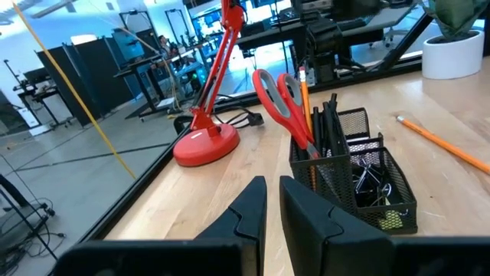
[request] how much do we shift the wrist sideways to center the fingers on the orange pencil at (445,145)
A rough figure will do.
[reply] 10 in to the right
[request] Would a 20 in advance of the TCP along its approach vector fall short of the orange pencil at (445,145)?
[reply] no
